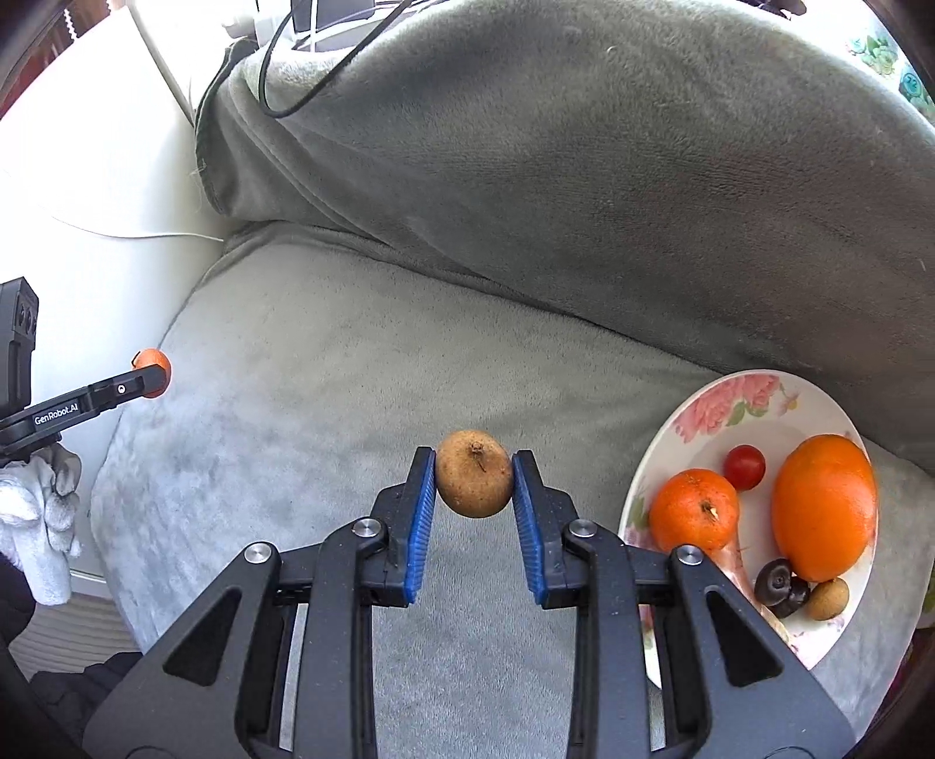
**After spinning the image a half circle, would the cherry tomato at column 745, row 465 lie left or right of centre?
[1] left
[2] right**
1

**Which side of the brown round fruit at column 472, row 465, left or right in the image, would need padding to protect it from a sideways knock against the cherry tomato at column 745, row 465?
[1] right
[2] left**
1

